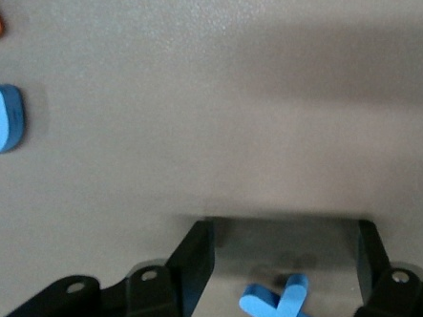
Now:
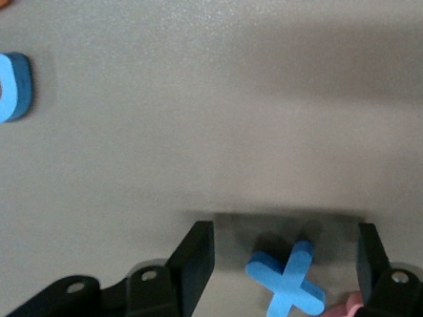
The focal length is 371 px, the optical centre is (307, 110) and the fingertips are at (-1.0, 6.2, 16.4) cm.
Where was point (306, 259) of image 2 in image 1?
[301, 293]
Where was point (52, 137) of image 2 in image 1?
[48, 158]
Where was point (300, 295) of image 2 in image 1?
out of view
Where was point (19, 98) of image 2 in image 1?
[11, 131]
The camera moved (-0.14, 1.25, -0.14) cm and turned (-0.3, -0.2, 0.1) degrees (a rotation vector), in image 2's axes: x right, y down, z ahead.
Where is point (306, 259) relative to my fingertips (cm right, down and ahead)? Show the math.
Same point in image 1: (301, 293)
Lens distortion: small
With the camera's turn undone = (301, 293) rotated by (0.3, 0.2, -0.1) degrees = (303, 291)
Shift in y = 291 - 259 = 32 px
Pixels from centre = 291 - 110 = 181 px
Depth = (focal length * move down - pixels from centre * move ahead) / shift = (371 * 1.25 - 181 * (-0.14)) / 32 = (463.75 - (-25.34)) / 32 = 489.09 / 32 = 15.3 cm
Right of the camera = (x - centre x) * depth / focal length = (306 - 307) * 15.3 / 371 = 0.0 cm
Down from the camera = (y - centre y) * depth / focal length = (259 - 110) * 15.3 / 371 = 6.1 cm
From the fingertips = (right, down, depth) - fingertips = (0.0, 6.1, 15.3) - (-1.0, 6.2, 16.4) = (1.0, -0.1, -1.1) cm
Between the fingers? yes
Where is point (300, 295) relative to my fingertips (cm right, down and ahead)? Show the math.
Same point in image 1: out of view, so can't triangulate
Estimated depth ≈ 15.5 cm
Right of the camera = (x - centre x) * depth / focal length = (300 - 307) * 15.5 / 371 = -0.3 cm
Down from the camera = (y - centre y) * depth / focal length = (295 - 110) * 15.5 / 371 = 7.7 cm
From the fingertips = (right, down, depth) - fingertips = (-0.3, 7.7, 15.5) - (-1.0, 6.2, 16.4) = (0.7, 1.5, -0.9) cm
Between the fingers? maybe
